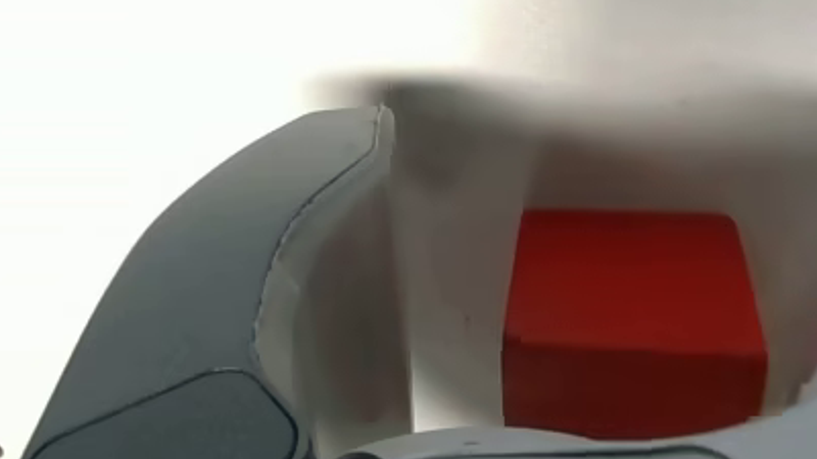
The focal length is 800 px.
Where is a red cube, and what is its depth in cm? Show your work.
Position in the image: (632, 331)
Edges: (506, 323), (761, 328)
Size in the image = sqrt((761 - 506)^2 + (328 - 323)^2) = 255 px
Actual size: about 3.8 cm
Distance = focal length * actual size / size in the image = 800 * 3.8 / 255 = 11.9 cm
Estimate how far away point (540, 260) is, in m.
0.140
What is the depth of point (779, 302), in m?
0.160
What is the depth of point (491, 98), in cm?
15.1
